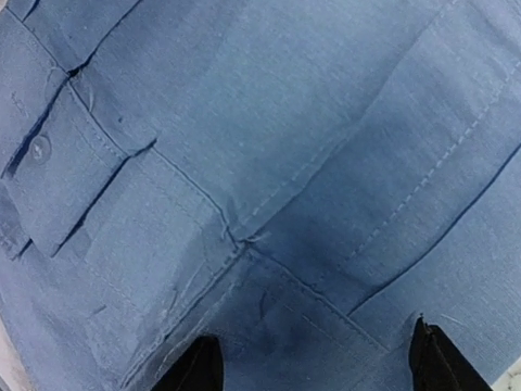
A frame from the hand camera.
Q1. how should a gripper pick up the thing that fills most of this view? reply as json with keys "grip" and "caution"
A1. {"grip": "pinch a raised fold or a thick seam between the fingertips", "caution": "lift slowly so the fabric doesn't slip or snag"}

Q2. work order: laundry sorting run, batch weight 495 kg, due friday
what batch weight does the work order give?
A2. the work order gives a batch weight of 495 kg.

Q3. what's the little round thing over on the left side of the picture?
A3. a button

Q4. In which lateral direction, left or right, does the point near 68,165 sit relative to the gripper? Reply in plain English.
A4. It's left for the point near 68,165.

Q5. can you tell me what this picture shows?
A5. it's a close-up of a blue fabric garment with stitched seams, a buttoned flap and some folds, with dark gripper fingertips at the bottom edge.

